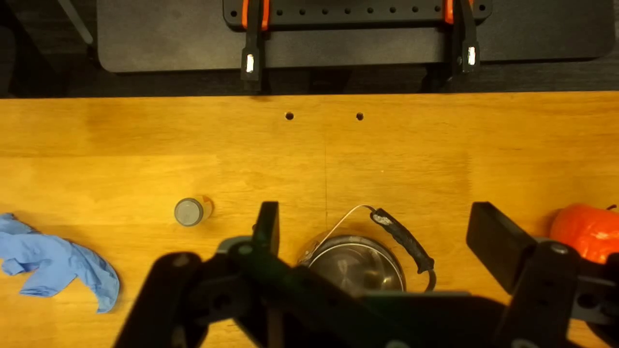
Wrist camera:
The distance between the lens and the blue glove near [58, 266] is three hundred eighty-seven millimetres.
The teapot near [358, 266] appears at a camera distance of three hundred eighty-four millimetres.
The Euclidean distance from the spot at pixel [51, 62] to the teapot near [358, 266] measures one thousand one hundred sixty-nine millimetres.
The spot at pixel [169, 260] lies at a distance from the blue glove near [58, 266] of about three hundred seventy-two millimetres.
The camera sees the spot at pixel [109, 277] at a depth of three hundred eighty-five millimetres.
